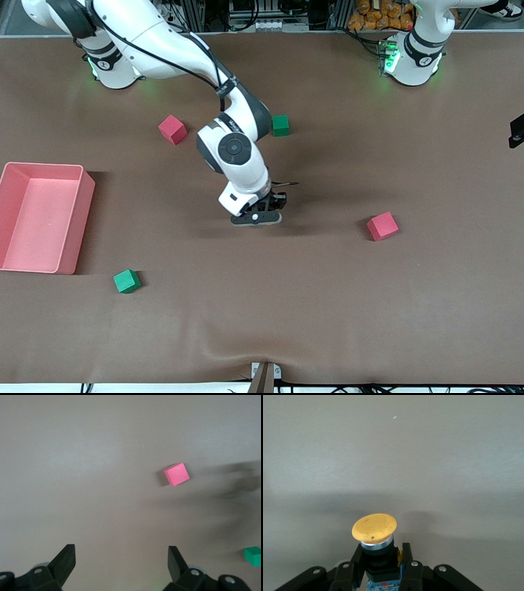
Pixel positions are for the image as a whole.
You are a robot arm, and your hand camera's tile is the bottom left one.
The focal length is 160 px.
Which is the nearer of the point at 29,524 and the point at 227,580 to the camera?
the point at 227,580

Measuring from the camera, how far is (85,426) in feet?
1.845

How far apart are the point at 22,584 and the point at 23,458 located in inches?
24.51

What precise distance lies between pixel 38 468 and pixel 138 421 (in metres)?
0.412

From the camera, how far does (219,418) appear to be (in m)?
0.549

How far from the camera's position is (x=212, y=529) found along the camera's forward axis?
62.5 centimetres

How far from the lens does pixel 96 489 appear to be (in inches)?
23.78

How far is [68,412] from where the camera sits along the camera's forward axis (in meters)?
0.554

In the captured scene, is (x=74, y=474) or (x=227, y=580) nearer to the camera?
(x=227, y=580)

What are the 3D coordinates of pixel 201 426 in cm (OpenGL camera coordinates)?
(24.6, 23.9, -55.5)

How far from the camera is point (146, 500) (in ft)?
1.997

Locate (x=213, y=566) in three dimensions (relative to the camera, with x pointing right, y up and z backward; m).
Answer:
(0.344, -0.301, -0.656)

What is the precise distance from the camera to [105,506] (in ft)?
2.019

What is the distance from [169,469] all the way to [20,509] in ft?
1.963

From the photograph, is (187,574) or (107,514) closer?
(187,574)

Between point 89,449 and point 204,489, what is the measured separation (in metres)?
0.455

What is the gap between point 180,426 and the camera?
1.823 ft
